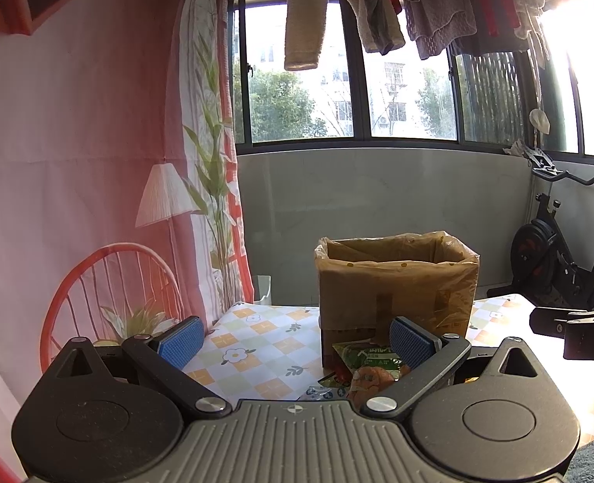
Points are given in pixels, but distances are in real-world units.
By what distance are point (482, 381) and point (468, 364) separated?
0.93 inches

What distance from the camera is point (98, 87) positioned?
0.338 m

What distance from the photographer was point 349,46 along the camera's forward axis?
1.605m

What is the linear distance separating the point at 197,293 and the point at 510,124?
8.111 feet

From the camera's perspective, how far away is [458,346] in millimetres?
85

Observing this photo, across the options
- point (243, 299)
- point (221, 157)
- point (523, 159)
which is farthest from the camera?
point (523, 159)

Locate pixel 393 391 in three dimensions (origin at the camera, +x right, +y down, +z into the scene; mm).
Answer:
(25, 38, 65)

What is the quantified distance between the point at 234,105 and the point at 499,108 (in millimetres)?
2016

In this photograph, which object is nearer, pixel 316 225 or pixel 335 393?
pixel 335 393

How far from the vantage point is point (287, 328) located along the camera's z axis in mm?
708

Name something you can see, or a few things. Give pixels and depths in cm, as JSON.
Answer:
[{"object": "cardboard box", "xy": [395, 287], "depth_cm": 47.0}, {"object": "red printed backdrop", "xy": [89, 182], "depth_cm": 34.8}, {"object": "green-and-white packet", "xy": [374, 360], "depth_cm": 41.4}, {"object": "checked floral cloth", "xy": [256, 349], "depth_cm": 62.4}]

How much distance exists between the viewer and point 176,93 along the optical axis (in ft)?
1.940

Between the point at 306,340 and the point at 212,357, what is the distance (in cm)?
22.0

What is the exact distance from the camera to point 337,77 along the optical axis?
1670 millimetres

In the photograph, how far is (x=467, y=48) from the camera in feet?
3.882

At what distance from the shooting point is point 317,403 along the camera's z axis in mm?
60

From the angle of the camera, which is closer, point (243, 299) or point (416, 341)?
point (416, 341)

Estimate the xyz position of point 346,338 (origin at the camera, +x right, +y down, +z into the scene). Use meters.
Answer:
(0.092, 0.178, 0.511)
